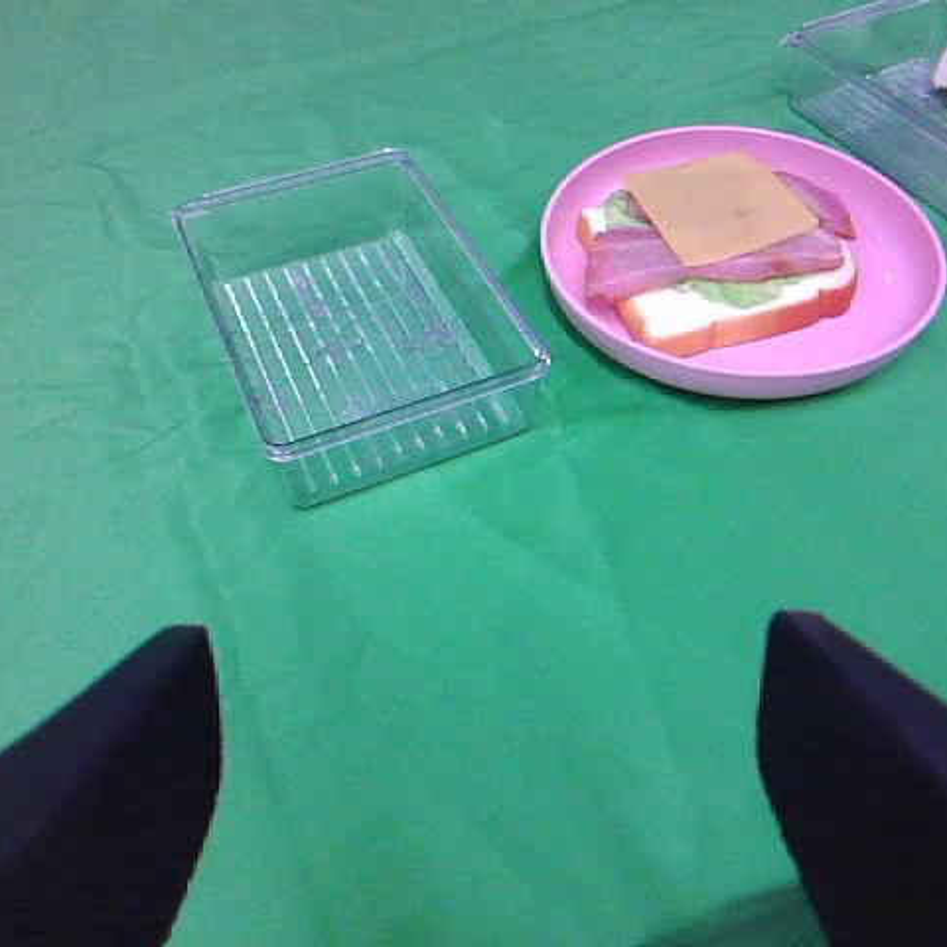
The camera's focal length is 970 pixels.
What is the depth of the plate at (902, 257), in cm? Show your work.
Actual size ≈ 20.7 cm
Opposite edges: (545, 262), (946, 262)
Size in the image = 946 - 545 = 401 px
Distance from the camera = focal length × actual size / size in the image = 970 × 20.7 / 401 = 50.1 cm
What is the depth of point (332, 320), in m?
0.527
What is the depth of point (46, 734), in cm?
9.0
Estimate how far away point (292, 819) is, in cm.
35.3
